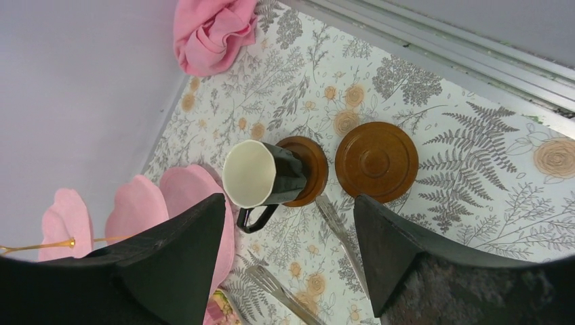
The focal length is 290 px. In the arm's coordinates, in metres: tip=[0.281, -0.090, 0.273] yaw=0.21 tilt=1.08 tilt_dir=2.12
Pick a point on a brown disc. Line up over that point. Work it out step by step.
Brown disc: pixel (376, 156)
Spot straight below the gripper: (400, 197)
Gap right in the picture ≈ -0.028 m
Gap up in the picture ≈ 0.056 m
Picture right, in the arm's axes = (cos(yaw), sin(yaw)) = (cos(0.21), sin(0.21)) = (0.978, 0.208)
Picture up, in the arm's axes = (-sin(yaw), cos(yaw)) = (-0.208, 0.978)
Move = gap right × picture right + gap up × picture up = -0.028 × (0.978, 0.208) + 0.056 × (-0.208, 0.978) = (-0.039, 0.049) m
New position = tip + move = (0.281, -0.090) + (-0.039, 0.049) = (0.242, -0.041) m
Length of the move = √((-0.039)² + 0.049²) = 0.063 m
Lined up to begin with (within 0.02 m)? 0.063 ≥ 0.02, so no
